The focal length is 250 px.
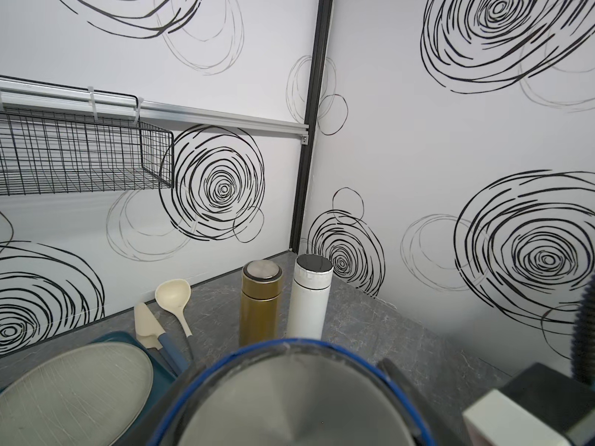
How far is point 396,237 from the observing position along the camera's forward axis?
0.728 meters

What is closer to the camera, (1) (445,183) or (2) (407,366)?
(2) (407,366)

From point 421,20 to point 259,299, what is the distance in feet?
2.312

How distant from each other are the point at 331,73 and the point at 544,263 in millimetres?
708

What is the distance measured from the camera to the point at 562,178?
491mm

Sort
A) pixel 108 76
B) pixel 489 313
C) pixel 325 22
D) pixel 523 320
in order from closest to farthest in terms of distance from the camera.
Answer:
pixel 108 76, pixel 523 320, pixel 489 313, pixel 325 22

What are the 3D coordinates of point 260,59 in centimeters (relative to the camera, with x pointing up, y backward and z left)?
(40.9, -66.8, 9.9)

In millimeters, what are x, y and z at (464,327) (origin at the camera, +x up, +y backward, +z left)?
(-252, -644, -428)

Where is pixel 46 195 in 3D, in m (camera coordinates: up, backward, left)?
(0.047, -0.450, 0.464)

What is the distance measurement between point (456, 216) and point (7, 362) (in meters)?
0.952

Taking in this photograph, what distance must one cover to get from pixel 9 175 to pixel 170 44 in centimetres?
36.3

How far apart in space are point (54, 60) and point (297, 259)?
50.2 cm

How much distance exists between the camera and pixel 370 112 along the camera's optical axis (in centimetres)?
72.3

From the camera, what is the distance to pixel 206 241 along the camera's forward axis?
2.356 feet

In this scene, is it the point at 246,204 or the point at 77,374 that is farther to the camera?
the point at 246,204

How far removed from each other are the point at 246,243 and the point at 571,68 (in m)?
0.827

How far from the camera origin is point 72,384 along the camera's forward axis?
389mm

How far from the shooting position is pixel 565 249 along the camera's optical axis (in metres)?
0.502

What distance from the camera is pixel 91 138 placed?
45.8 cm

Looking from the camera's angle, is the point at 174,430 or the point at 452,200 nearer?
the point at 174,430

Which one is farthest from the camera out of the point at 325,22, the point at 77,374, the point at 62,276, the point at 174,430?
the point at 325,22

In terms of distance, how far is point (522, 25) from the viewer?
19.55 inches

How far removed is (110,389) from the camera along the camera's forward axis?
392 millimetres
